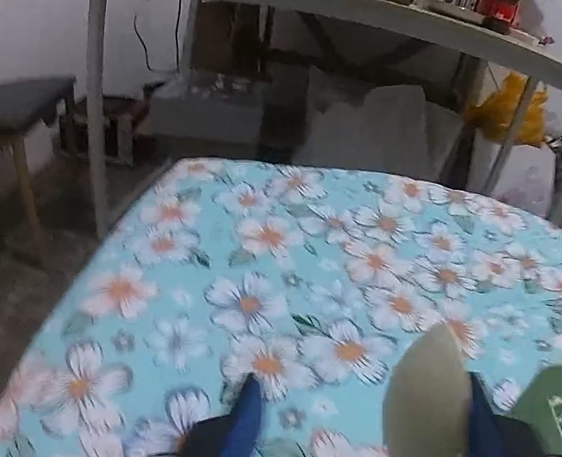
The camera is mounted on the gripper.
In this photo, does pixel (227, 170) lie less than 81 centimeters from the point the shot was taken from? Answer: yes
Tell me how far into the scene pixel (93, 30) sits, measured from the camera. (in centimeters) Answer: Depth: 85.3 centimeters.
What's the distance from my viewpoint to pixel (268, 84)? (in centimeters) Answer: 122.5 centimeters from the camera.
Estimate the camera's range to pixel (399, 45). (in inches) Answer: It's 61.8 inches away.
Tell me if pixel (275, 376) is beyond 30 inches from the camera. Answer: no
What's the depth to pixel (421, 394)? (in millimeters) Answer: That's 105 millimeters.
